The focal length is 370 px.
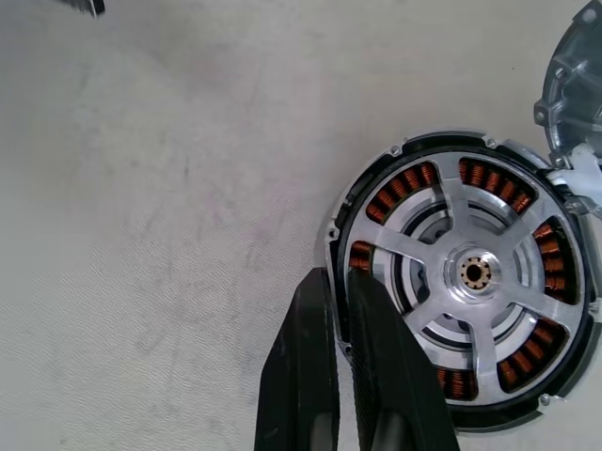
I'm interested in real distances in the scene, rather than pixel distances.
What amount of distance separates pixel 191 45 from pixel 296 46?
0.047 meters

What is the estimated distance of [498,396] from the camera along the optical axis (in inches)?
3.91

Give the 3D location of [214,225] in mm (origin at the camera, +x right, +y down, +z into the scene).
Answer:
(-33, 0, 149)

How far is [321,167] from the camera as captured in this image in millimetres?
156

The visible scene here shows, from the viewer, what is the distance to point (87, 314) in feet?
0.453

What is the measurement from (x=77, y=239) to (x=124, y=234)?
1.8 cm

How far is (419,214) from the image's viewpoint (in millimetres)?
111

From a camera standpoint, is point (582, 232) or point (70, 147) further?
point (70, 147)

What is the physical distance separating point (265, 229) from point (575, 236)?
0.102 metres

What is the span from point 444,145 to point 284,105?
74 mm

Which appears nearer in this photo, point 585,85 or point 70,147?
point 585,85

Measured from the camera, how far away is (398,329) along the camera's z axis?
0.074 meters

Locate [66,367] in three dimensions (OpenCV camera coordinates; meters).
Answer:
(-0.085, 0.053, 0.134)

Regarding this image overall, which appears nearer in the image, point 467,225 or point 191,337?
point 467,225

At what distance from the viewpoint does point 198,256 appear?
145 mm

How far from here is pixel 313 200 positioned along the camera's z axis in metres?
0.152

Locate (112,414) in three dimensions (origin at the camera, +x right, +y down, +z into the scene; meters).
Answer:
(-0.067, 0.069, 0.131)

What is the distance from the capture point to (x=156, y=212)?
148 mm

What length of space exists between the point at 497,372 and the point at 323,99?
0.123 meters

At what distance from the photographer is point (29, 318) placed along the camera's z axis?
137 millimetres
